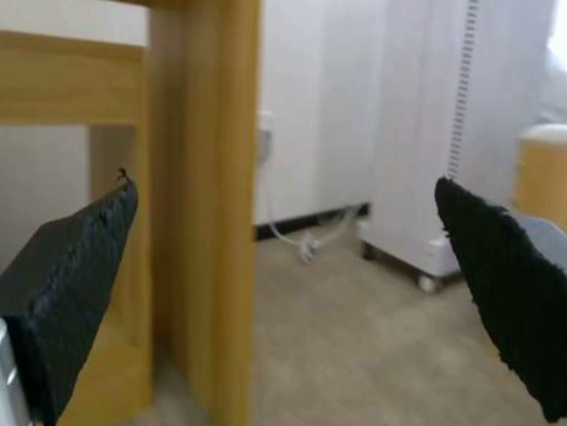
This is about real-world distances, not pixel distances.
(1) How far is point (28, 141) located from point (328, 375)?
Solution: 84.3 centimetres
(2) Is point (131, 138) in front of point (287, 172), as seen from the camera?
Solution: yes
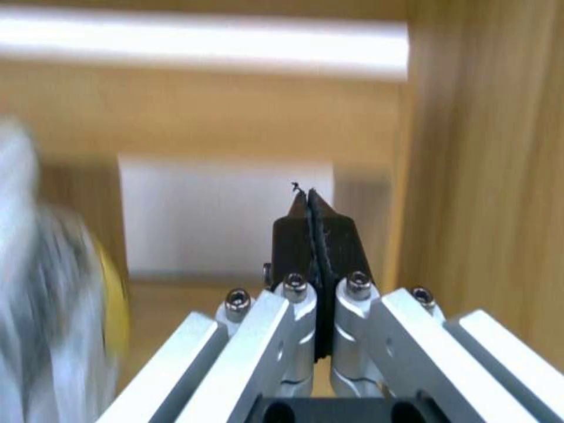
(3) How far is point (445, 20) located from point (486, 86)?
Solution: 12.4 centimetres
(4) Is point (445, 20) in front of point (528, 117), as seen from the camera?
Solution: no
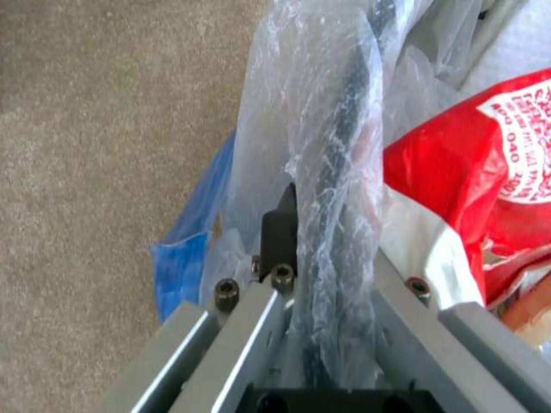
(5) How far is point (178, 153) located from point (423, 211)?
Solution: 30.6 centimetres
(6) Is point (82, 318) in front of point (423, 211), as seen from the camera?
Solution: no
